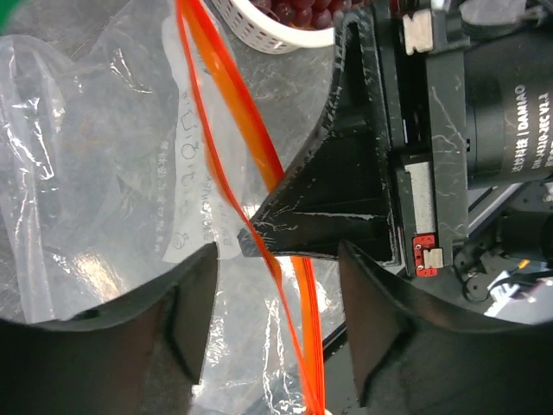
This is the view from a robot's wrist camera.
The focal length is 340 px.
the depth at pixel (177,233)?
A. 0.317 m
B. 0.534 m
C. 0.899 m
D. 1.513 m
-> A
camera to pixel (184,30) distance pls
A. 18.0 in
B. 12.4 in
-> B
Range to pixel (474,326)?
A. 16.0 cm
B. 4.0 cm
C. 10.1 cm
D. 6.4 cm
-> D
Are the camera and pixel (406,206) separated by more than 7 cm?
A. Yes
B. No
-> A
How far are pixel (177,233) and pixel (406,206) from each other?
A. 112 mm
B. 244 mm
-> B
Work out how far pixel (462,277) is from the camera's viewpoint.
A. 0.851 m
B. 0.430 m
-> B
